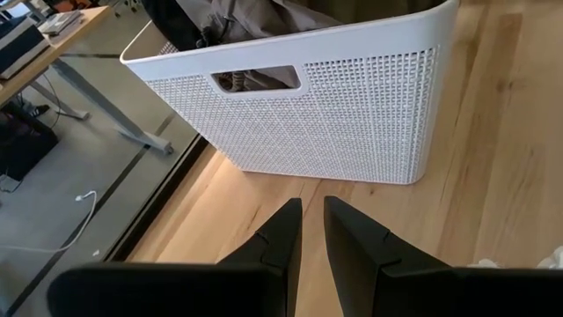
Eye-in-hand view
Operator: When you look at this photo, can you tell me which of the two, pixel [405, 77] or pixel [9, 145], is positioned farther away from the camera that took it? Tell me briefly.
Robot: Pixel [9, 145] is further away.
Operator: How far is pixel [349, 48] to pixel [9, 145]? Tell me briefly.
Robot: roughly 330.2 centimetres
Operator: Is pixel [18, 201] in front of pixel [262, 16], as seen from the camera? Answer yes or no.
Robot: No.
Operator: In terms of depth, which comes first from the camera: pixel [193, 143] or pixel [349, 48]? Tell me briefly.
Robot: Going with pixel [349, 48].
